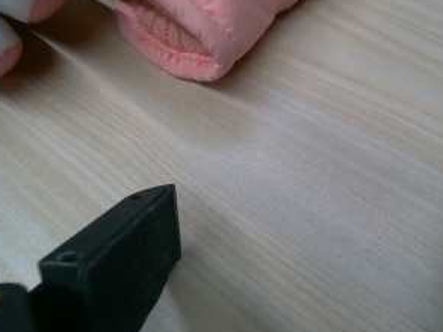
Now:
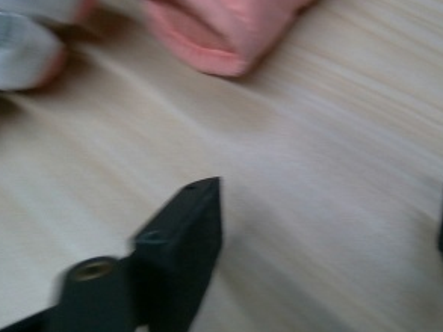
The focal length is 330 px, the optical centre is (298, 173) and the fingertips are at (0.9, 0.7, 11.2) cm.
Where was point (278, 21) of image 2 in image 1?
[258, 24]
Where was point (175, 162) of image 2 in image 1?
[144, 173]
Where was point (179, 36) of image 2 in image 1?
[153, 39]
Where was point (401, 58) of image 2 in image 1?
[387, 62]
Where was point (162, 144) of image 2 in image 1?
[131, 153]
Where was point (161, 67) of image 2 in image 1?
[134, 71]
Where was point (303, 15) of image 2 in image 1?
[284, 18]
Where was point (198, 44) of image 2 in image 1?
[173, 47]
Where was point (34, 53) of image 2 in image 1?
out of view
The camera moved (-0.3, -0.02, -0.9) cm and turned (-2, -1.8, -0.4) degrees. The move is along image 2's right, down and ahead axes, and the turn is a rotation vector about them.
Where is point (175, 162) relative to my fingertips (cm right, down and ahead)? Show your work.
In image 1: (144, 173)
Lens distortion: small
Without the rotation = (144, 173) rotated by (2, 1.8, 0.4) degrees = (156, 161)
Disparity in x = 156 - 175 = -19 px
Pixels from centre = 156 - 298 = -142 px
Depth = (focal length * move right - pixels from centre * move ahead) / disparity = (330 * (-0.3) - (-142) * (-0.9)) / (-19) = (-99 - 127.8) / (-19) = -226.8 / (-19) = 11.9 cm
Right of the camera = (x - centre x) * depth / focal length = (175 - 298) * 11.9 / 330 = -4.4 cm
Down from the camera = (y - centre y) * depth / focal length = (162 - 173) * 11.9 / 330 = -0.4 cm
Offset = (right, down, depth) - fingertips = (-4.4, -0.4, 11.9) - (0.9, 0.7, 11.2) = (-5.3, -1.1, 0.7) cm
Would closing now pinch that exact spot? no
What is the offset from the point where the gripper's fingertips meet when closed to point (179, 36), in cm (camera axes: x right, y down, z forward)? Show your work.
In image 1: (153, 39)
Lens distortion: small
Without the rotation = (153, 39) rotated by (2, 1.8, 0.4) degrees = (164, 26)
Disparity in x = 164 - 179 = -15 px
Pixels from centre = 164 - 298 = -134 px
Depth = (focal length * move right - pixels from centre * move ahead) / disparity = (330 * (-0.3) - (-134) * (-0.9)) / (-15) = (-99 - 120.6) / (-15) = -219.6 / (-15) = 14.6 cm
Right of the camera = (x - centre x) * depth / focal length = (179 - 298) * 14.6 / 330 = -5.3 cm
Down from the camera = (y - centre y) * depth / focal length = (36 - 173) * 14.6 / 330 = -6.1 cm
Offset = (right, down, depth) - fingertips = (-5.3, -6.1, 14.6) - (0.9, 0.7, 11.2) = (-6.2, -6.8, 3.4) cm
Would closing now pinch that exact spot? no
